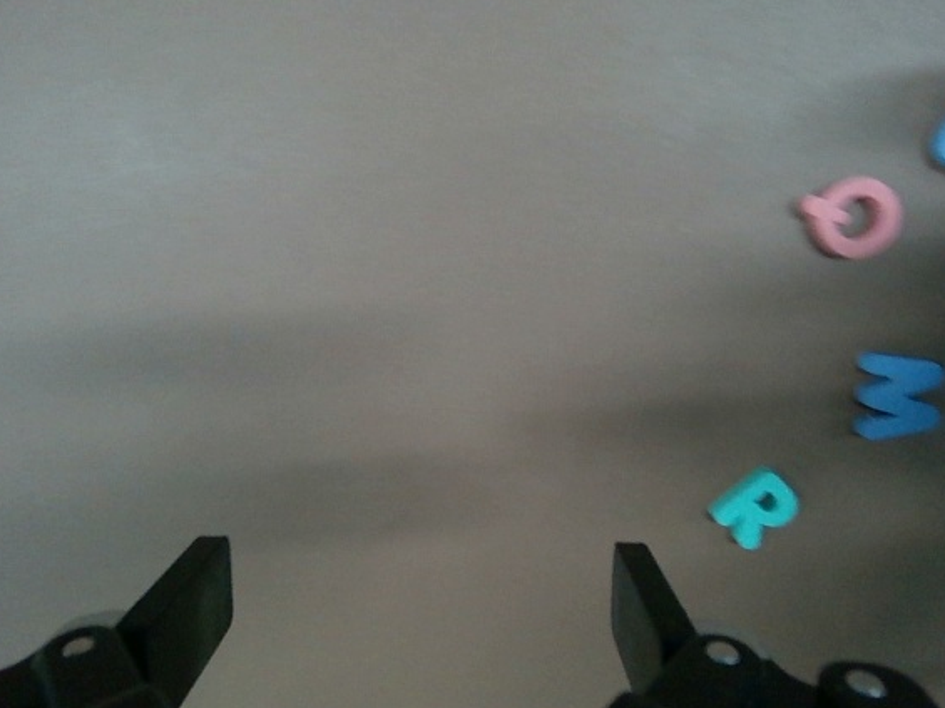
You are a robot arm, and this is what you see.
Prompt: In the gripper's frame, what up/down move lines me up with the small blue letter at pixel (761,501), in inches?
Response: down by 1.2 in

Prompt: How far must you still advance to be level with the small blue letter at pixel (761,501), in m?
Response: about 0.132 m

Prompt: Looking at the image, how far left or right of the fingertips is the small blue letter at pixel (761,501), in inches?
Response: right by 5.8 in

